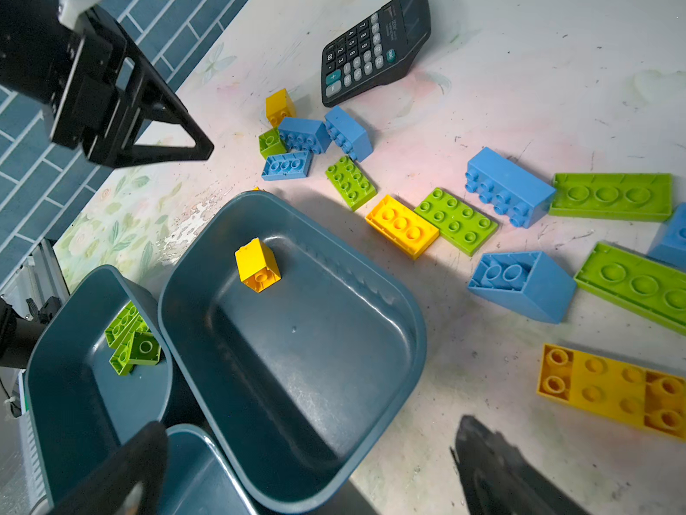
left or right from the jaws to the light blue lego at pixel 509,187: right
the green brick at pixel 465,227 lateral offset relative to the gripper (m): right by 0.14
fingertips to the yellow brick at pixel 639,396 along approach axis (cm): 5
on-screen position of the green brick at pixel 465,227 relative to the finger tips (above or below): above
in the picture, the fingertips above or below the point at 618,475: above
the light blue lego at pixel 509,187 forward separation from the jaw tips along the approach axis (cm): 17
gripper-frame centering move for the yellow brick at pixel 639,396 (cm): right by 19; down by 5
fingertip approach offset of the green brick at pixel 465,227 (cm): 18
